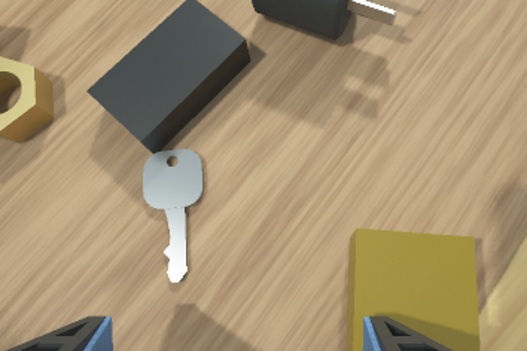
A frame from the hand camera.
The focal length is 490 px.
### what sideways move puts the gripper in line with the block at (171,75)? (Unit: meters)
left by 0.026 m

### what sideways move puts the gripper in line with the block at (413,290)? (Unit: meters)
right by 0.047 m

### what sideways move puts the gripper in line with the key? (Unit: meters)
left by 0.025 m

